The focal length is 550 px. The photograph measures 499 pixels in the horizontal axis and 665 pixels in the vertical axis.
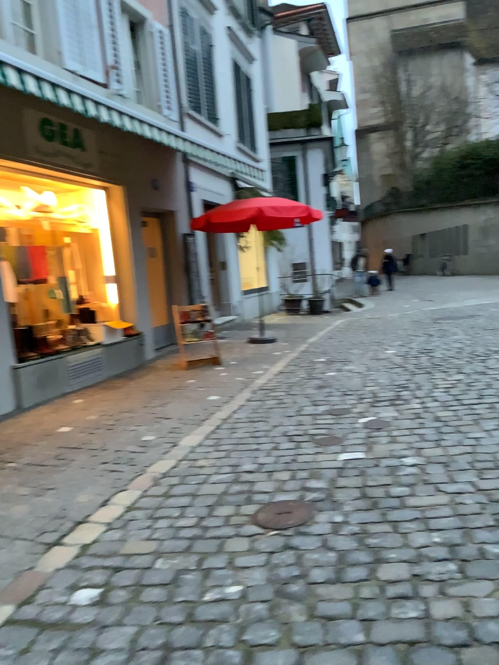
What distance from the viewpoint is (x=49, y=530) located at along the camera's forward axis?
112 inches

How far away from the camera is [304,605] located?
2021 millimetres

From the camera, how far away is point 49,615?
85.4 inches

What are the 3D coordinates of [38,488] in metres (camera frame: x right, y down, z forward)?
(-1.27, 0.99, 3.36)

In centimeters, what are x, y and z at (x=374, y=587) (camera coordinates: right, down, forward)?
(47, 98, 207)

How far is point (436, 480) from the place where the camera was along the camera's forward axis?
115 inches

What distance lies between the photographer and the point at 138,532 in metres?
2.75

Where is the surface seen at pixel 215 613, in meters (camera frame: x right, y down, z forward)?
(-0.12, 1.06, 2.04)

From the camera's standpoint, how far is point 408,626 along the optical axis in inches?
72.3

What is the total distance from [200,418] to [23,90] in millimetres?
2695

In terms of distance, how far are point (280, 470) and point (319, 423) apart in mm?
899

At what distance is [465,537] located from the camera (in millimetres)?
2330

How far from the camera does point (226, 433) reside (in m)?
4.12

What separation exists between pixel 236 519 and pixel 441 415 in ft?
6.26

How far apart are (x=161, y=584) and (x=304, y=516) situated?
2.54 ft

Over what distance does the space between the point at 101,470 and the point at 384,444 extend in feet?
6.04

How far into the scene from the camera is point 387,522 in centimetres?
254
